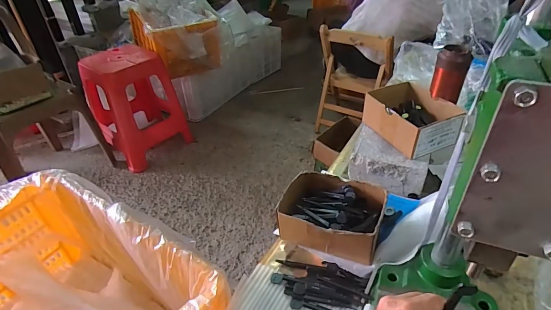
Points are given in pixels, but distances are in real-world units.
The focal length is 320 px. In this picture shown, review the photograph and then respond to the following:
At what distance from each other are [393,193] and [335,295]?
9.76 inches

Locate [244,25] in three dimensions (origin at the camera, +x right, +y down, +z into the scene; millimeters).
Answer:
(-193, -806, 2024)

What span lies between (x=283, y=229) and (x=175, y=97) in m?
1.257

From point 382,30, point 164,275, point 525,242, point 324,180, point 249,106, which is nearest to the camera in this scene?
point 525,242

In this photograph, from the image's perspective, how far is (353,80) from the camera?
1.653 meters

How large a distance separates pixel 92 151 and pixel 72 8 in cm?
91.0

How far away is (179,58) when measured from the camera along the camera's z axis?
158.0 cm

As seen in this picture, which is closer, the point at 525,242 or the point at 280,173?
the point at 525,242

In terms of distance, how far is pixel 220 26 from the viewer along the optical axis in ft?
5.246

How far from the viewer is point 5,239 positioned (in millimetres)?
643

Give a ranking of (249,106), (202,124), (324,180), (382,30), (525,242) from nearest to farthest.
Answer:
(525,242) < (324,180) < (382,30) < (202,124) < (249,106)

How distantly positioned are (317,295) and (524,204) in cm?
32.5

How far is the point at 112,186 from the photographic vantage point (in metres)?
1.494

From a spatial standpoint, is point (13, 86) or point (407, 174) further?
point (13, 86)

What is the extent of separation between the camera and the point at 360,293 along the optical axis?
47.0 cm

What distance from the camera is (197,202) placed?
139.9cm

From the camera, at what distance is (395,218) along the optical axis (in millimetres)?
574

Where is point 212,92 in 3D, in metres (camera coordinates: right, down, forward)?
(-0.367, -0.362, 1.901)

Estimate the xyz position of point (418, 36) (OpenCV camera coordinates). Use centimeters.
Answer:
(62.7, -52.0, 140.5)

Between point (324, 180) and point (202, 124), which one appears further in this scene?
point (202, 124)

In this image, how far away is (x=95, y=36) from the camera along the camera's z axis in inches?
80.99

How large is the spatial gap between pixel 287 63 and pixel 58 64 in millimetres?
1510

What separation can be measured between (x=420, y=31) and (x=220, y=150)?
1.070 meters
